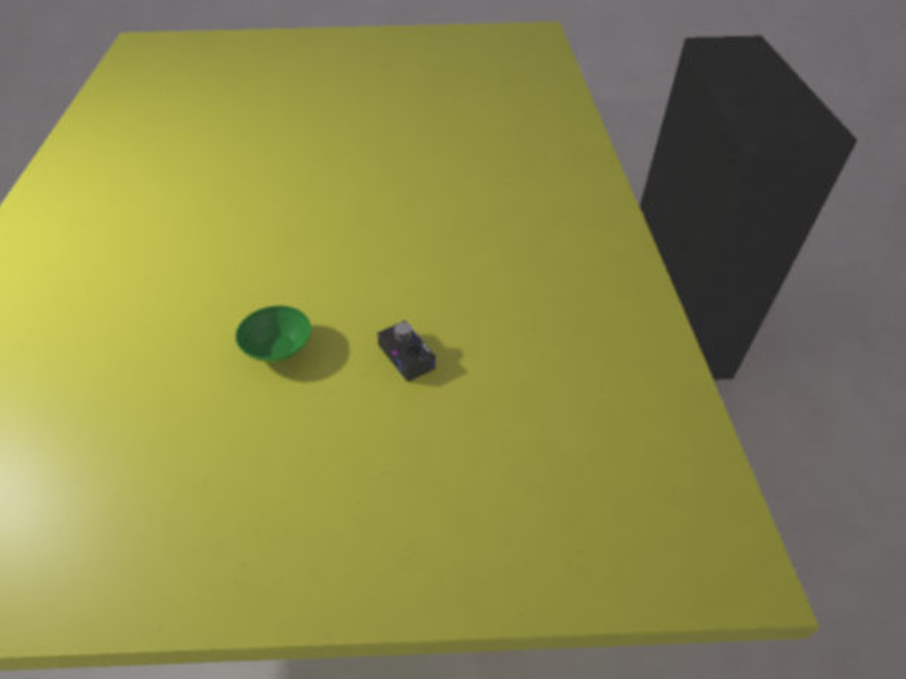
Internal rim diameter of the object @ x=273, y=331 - 86mm
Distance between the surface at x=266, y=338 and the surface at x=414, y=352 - 189mm
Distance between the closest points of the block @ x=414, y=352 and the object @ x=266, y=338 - 79mm
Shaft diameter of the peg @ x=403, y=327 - 20mm
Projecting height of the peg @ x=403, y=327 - 14mm
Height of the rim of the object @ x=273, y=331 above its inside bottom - 29mm
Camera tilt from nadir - 44 degrees
